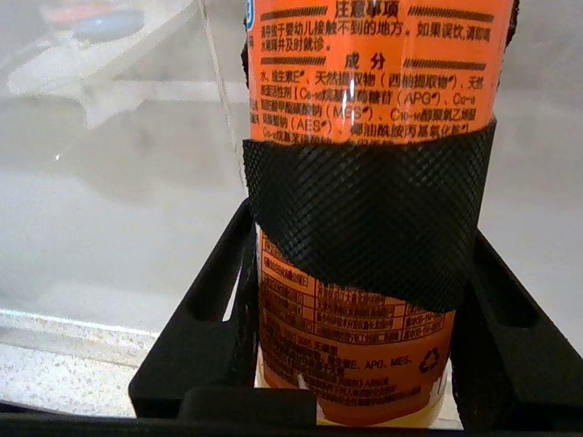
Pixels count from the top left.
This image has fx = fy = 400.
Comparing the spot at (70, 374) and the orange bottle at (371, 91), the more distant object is the spot at (70, 374).
